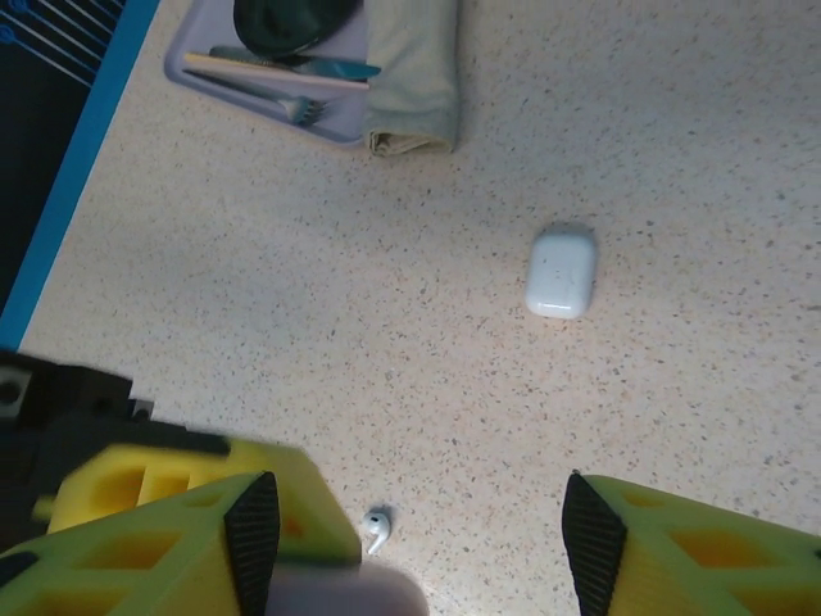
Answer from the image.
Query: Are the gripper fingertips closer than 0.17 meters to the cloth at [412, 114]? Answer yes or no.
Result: No.
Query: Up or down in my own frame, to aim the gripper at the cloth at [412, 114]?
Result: Up.
